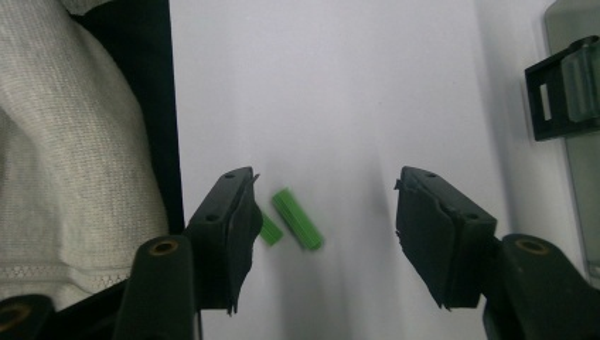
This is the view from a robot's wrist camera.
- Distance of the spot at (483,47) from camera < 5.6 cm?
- no
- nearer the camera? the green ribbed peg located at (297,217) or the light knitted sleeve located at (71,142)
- the green ribbed peg
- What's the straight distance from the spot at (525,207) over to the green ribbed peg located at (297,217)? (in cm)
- 8.4 cm
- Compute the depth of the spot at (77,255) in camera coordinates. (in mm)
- 147 mm
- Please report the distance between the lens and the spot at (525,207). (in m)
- 0.112 m
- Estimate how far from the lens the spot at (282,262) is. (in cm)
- 12.0 cm
